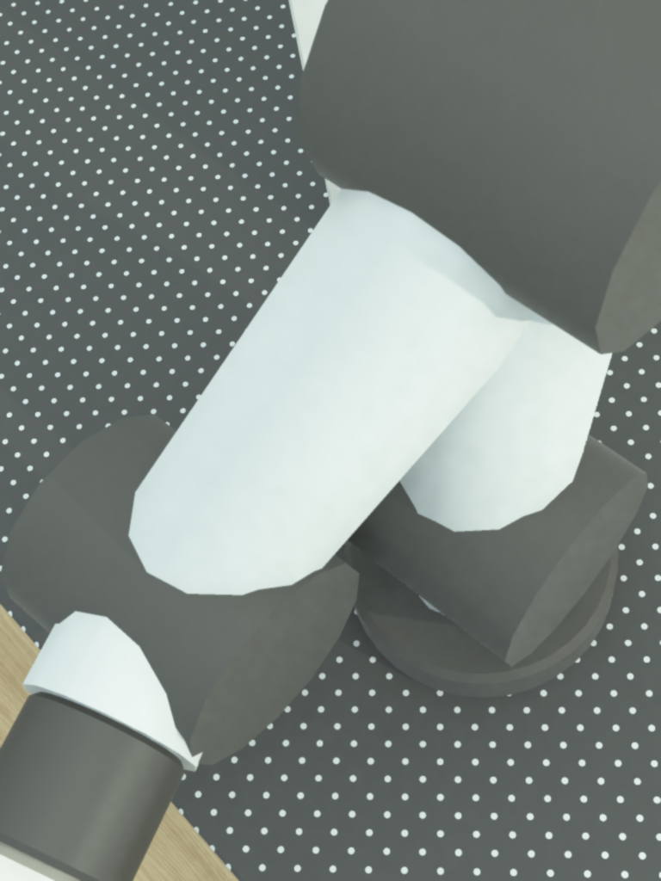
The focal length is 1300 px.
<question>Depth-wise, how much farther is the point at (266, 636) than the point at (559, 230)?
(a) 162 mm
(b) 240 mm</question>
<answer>(a) 162 mm</answer>
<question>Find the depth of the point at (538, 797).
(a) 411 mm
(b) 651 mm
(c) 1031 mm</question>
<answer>(b) 651 mm</answer>
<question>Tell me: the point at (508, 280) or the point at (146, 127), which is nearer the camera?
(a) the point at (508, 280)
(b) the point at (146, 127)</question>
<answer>(a) the point at (508, 280)</answer>
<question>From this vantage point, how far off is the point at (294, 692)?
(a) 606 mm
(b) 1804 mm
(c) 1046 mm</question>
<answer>(a) 606 mm</answer>
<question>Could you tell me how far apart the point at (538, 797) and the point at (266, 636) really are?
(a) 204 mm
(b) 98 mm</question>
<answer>(a) 204 mm</answer>
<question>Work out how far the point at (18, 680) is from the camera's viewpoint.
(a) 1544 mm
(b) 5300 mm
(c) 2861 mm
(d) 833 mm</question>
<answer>(a) 1544 mm</answer>
